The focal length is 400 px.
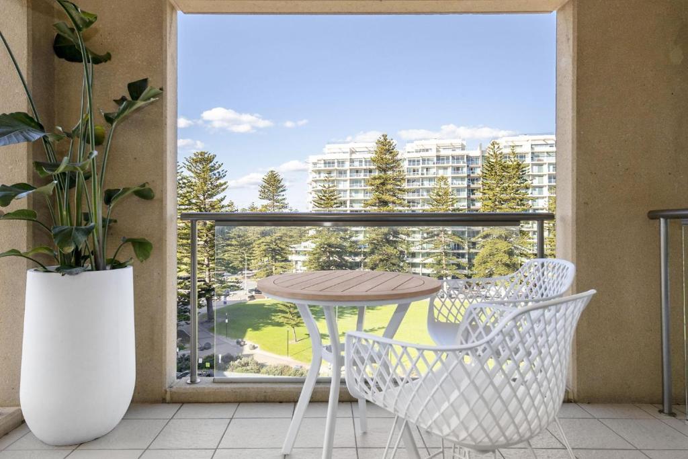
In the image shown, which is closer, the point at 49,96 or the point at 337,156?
the point at 49,96

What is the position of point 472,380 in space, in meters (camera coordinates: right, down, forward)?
(0.34, 0.40, 1.07)

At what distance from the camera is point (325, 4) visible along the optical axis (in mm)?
2549

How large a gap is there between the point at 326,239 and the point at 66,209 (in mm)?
1393

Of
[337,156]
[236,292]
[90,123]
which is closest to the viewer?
[90,123]

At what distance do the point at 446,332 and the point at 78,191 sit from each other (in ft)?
6.61

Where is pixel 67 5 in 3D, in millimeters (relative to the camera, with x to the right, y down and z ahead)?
(-1343, -1087, 1958)

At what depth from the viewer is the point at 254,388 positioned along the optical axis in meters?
2.47

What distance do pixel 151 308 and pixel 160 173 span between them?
820 millimetres

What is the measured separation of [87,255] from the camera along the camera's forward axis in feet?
6.82

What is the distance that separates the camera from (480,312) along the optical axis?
71.4 inches

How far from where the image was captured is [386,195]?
5.75 m

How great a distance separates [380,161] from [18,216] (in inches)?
181

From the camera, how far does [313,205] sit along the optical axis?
583cm

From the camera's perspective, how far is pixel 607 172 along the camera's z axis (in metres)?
2.43

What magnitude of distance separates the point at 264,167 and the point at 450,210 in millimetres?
3743

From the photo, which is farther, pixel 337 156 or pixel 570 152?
pixel 337 156

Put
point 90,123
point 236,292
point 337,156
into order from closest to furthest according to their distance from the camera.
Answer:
point 90,123 → point 236,292 → point 337,156

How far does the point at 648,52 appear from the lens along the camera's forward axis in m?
2.43

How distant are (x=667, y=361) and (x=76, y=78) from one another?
386cm

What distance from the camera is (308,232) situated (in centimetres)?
253

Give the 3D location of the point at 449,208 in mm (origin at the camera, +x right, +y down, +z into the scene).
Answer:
(1355, -268, 5195)
